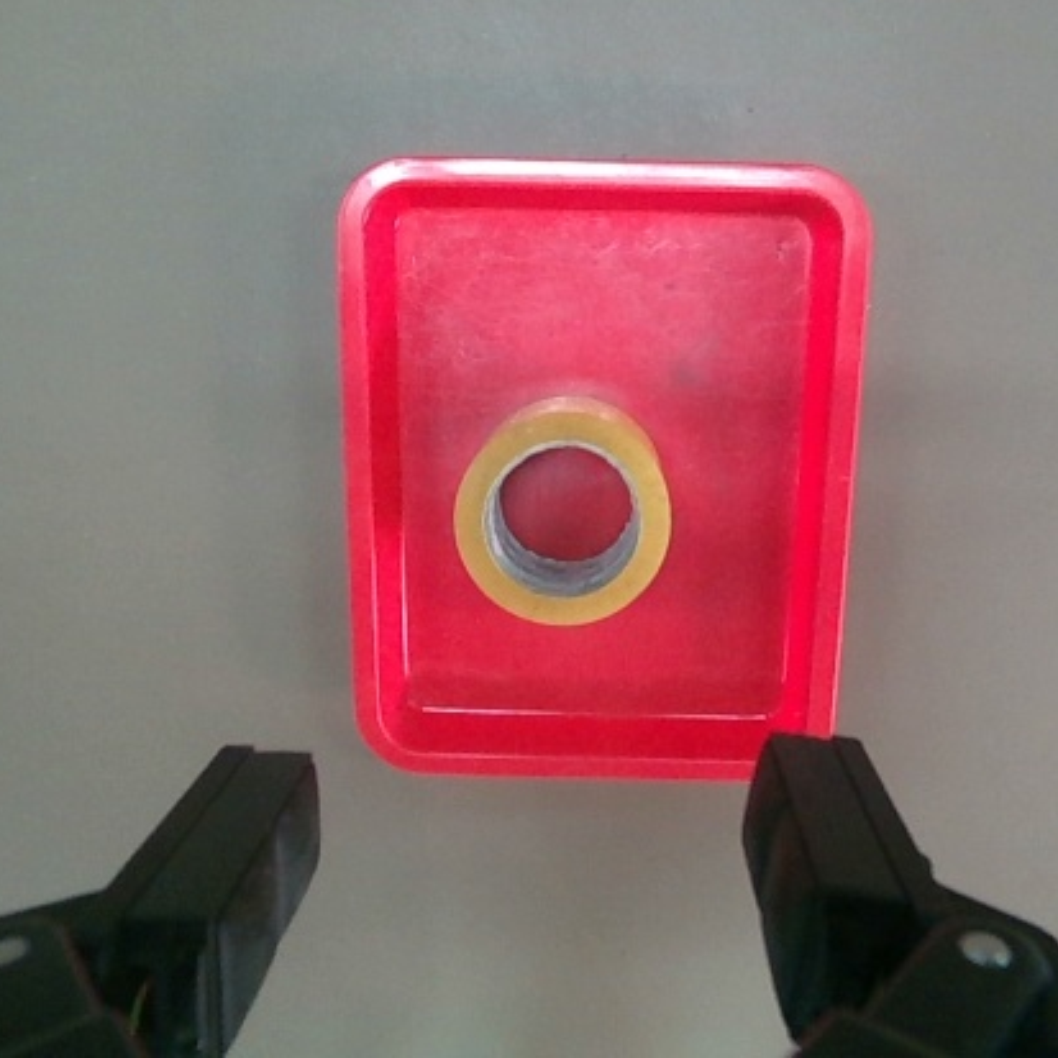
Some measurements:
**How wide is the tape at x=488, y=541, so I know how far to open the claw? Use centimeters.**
About 11.3 centimeters.

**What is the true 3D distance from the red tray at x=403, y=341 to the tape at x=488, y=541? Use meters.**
About 0.119 meters.

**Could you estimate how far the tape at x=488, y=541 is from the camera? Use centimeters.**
About 50.1 centimeters.

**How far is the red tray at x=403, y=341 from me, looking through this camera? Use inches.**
About 20.9 inches.

